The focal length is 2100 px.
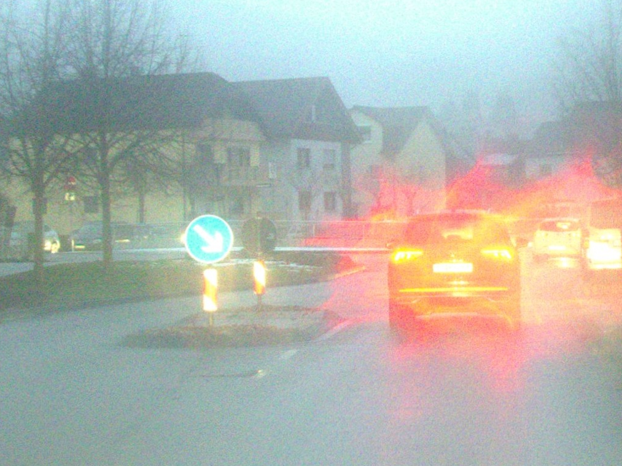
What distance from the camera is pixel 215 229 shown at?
26131mm

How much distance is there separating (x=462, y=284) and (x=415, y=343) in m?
0.98

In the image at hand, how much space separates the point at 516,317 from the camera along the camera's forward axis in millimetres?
27534

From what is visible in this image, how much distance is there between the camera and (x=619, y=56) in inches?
1571

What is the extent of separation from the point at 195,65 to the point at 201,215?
1837mm

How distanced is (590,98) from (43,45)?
14.1 m

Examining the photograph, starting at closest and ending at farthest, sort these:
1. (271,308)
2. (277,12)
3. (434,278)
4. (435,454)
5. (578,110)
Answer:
(435,454) → (277,12) → (434,278) → (271,308) → (578,110)

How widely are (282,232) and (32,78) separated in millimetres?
17238

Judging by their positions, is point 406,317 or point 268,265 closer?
point 406,317

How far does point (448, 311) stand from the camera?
27539 millimetres

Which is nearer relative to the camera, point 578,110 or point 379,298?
point 379,298

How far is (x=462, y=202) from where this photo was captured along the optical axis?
27.7 meters

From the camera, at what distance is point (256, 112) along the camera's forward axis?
26.1 metres

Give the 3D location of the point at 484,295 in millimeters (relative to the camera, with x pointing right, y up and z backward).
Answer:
(2278, -822, -27481)

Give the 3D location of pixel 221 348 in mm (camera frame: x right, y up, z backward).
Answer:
(-1107, -1421, -26075)

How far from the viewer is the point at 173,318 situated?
26.1 meters

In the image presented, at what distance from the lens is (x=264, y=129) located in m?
26.3

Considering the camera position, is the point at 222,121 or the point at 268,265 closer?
the point at 222,121

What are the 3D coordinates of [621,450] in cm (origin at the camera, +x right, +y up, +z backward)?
(204, -142, -1371)

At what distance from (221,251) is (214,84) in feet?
6.78

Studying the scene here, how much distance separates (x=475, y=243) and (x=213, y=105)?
13.2 feet

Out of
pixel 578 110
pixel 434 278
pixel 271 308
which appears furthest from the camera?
pixel 578 110

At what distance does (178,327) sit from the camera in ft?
86.1
